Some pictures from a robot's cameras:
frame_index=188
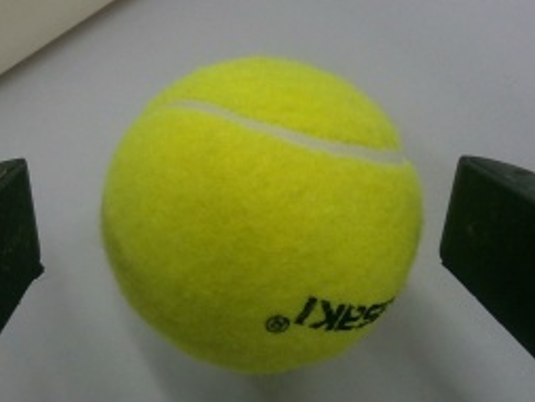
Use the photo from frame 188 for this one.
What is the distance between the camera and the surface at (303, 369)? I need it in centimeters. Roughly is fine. 12 cm
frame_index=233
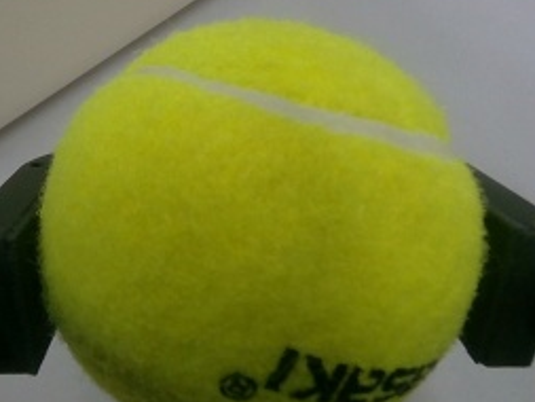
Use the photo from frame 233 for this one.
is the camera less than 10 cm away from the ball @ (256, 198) Yes
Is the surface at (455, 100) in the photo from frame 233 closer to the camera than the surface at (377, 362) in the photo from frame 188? No
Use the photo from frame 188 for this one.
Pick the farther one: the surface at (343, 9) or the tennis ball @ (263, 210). The surface at (343, 9)
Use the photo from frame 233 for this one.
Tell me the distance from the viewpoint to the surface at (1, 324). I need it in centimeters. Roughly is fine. 7 cm
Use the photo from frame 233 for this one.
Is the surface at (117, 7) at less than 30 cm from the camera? Yes
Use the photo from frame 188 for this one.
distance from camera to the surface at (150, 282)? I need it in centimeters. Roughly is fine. 8 cm
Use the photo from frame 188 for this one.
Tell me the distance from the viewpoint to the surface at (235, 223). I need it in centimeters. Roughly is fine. 7 cm
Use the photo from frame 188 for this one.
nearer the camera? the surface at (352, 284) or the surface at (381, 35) The surface at (352, 284)
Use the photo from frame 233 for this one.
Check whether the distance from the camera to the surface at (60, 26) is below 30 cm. Yes
